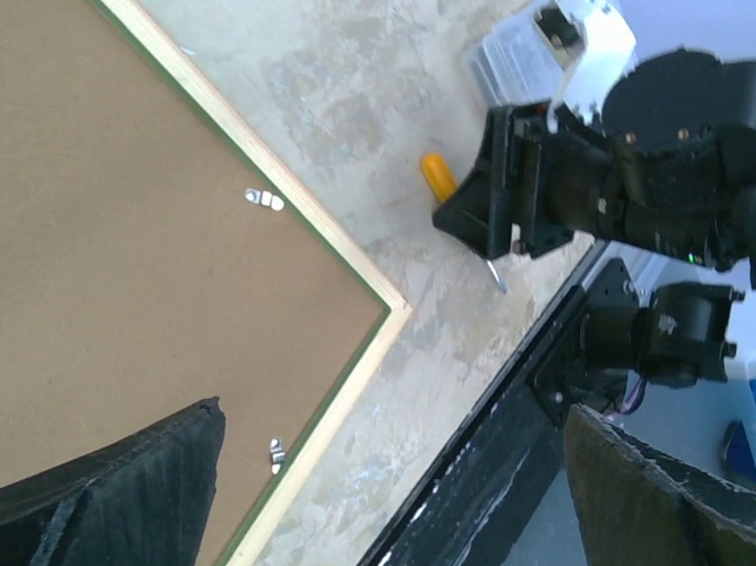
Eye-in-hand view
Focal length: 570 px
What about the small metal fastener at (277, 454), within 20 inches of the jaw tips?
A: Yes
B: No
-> A: Yes
